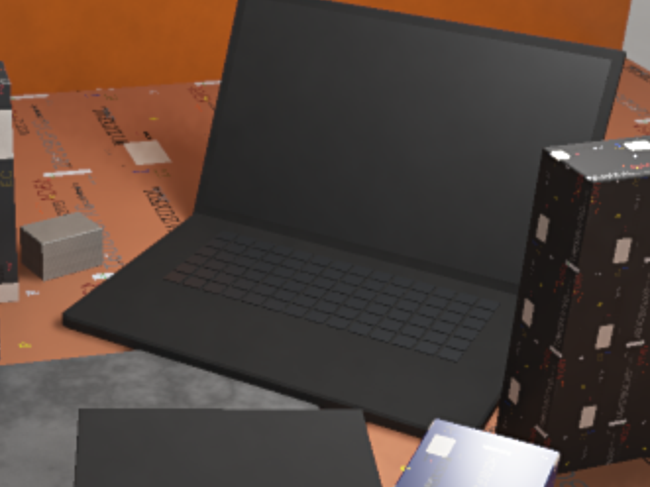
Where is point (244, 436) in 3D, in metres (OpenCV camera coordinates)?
(-0.050, 0.122, 0.840)

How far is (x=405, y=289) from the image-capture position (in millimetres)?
1158

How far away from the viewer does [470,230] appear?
46.41 inches

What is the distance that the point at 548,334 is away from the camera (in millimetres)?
913

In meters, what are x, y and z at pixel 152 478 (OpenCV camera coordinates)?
(-0.103, 0.141, 0.793)

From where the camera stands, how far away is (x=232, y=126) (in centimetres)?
125.4

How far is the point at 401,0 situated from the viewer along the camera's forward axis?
1687 mm

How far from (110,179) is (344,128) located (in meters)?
0.274

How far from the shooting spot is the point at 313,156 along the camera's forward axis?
1.227m

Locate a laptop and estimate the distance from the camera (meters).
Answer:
[360,209], 1.213 meters

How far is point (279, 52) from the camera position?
48.70 inches

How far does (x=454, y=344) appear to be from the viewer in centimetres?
108.0
